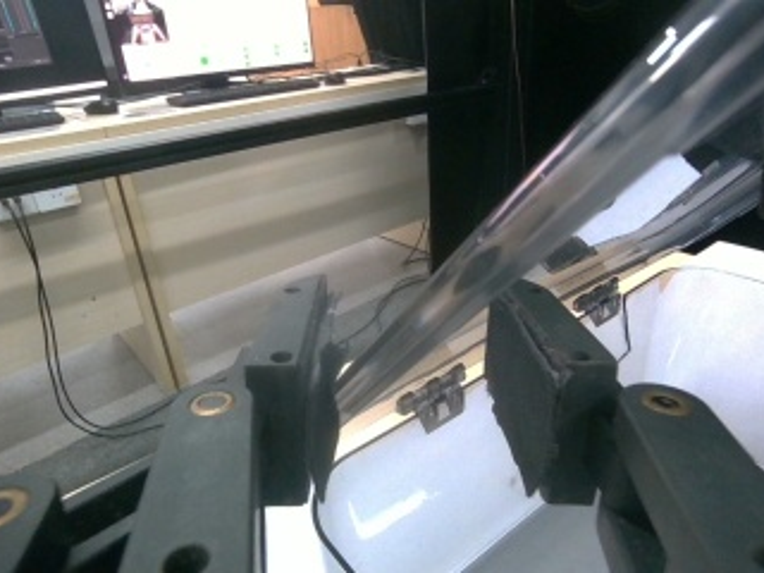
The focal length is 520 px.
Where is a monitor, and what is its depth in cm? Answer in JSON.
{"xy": [185, 41], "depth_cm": 146.2}
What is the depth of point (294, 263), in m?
1.59
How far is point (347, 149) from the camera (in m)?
1.55
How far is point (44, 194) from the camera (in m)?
1.09
